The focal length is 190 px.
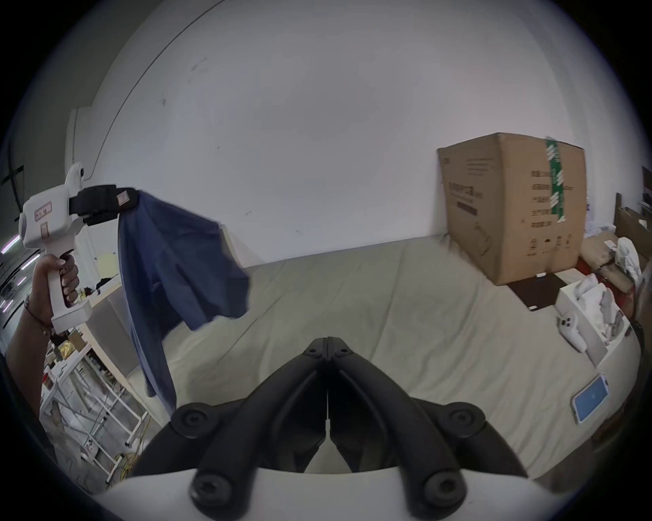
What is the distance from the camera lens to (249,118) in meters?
0.971

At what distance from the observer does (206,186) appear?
4.090 ft

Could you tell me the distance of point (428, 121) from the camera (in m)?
0.784

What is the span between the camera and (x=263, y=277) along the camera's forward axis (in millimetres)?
1142

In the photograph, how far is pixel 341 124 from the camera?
907mm

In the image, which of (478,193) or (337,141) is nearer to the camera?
(478,193)

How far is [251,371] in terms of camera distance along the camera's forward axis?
1.570 ft

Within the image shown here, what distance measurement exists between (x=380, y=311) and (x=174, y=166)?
1923mm

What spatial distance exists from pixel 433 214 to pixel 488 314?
754 millimetres

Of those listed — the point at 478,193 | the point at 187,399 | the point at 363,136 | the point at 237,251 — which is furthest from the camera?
the point at 237,251

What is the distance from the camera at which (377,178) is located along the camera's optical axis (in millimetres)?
1004

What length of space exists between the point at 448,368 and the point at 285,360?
427 mm

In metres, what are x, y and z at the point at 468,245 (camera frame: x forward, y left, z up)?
(0.729, -0.657, 0.071)

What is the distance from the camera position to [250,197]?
1216 mm

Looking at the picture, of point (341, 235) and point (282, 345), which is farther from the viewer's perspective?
point (341, 235)

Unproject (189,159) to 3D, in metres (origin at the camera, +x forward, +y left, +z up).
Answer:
(1.174, 1.115, 0.825)

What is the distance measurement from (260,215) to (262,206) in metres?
0.066

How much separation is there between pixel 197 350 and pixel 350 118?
135.5cm

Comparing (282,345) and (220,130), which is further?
(220,130)

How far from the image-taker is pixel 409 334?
1.532 feet

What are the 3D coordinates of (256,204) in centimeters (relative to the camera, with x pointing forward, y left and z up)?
(123.0, 47.1, 38.4)

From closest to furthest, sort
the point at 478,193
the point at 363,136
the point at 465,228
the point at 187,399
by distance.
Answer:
the point at 187,399
the point at 478,193
the point at 465,228
the point at 363,136

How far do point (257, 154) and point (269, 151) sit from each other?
8.9 cm
